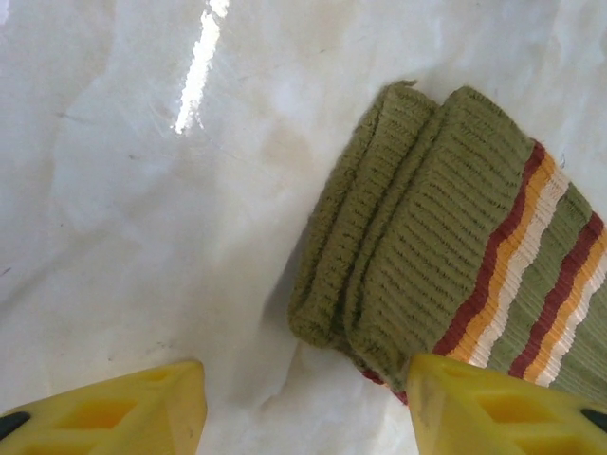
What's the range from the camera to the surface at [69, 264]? Approx. 7.6 centimeters.
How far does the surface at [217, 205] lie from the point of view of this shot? Approx. 8.7 centimeters.
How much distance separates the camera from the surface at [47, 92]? Approx. 7.0 centimeters.
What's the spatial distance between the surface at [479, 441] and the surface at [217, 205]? Approx. 6.9 centimeters.
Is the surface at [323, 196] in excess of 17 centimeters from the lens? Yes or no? No.
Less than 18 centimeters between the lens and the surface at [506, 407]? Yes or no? Yes.
